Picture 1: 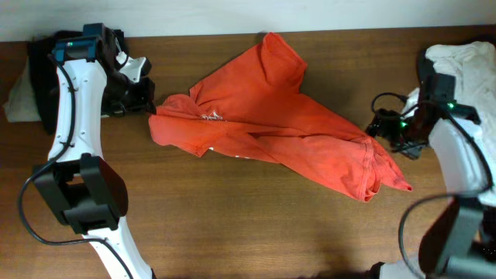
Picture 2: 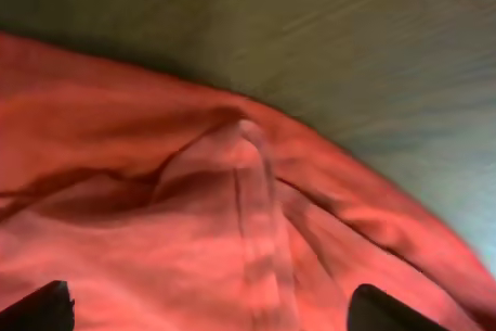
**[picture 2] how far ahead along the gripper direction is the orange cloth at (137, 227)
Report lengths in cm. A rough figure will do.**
12

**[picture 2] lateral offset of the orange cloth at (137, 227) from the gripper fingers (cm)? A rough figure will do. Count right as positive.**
-5

